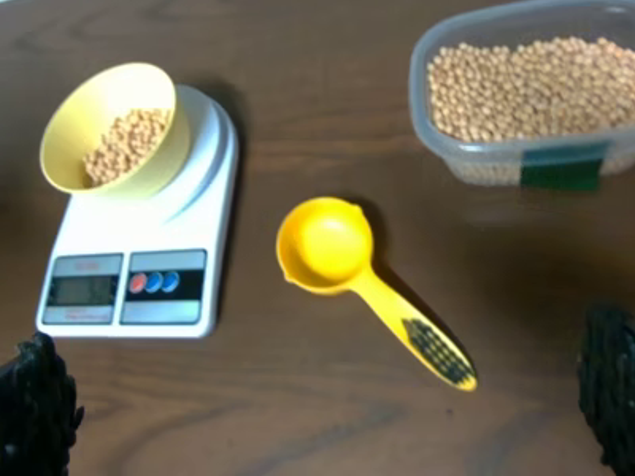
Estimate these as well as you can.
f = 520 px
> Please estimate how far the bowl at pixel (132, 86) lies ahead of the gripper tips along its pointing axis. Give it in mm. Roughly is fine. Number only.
348
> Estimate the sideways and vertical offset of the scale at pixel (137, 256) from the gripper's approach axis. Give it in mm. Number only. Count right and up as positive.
[-132, -142]
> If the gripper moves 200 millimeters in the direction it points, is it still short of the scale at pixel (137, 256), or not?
yes
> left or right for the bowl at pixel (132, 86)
left
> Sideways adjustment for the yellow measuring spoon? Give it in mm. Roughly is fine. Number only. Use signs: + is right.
+10
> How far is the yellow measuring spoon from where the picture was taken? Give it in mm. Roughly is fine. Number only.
362
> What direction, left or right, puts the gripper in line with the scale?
left
